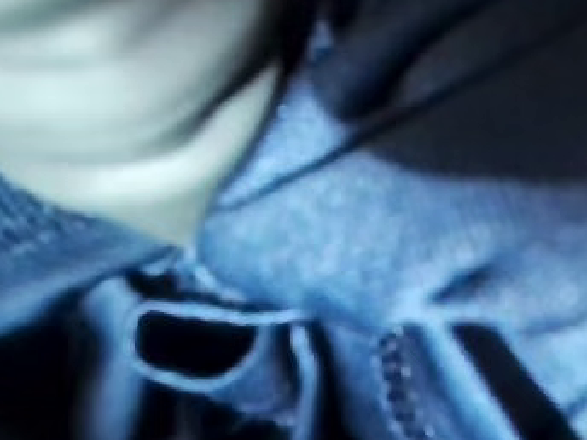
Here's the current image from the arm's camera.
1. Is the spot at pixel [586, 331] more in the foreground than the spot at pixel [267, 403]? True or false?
True
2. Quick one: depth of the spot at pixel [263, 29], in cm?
6.6 cm
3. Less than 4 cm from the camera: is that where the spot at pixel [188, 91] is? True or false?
False
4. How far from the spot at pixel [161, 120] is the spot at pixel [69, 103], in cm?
1.0 cm
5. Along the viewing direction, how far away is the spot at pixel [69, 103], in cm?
6.3 cm
